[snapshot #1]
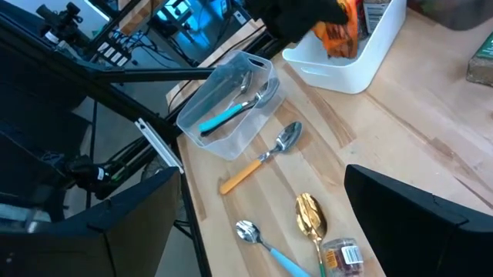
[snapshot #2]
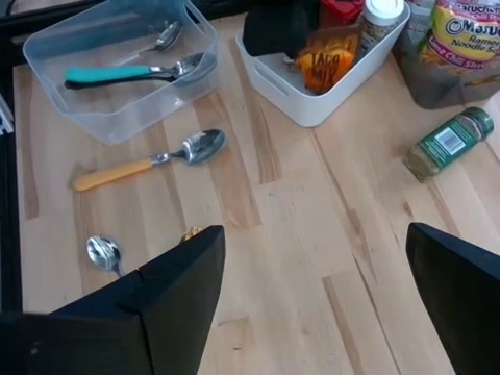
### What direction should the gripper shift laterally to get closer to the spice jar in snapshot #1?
Right

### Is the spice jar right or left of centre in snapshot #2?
Right

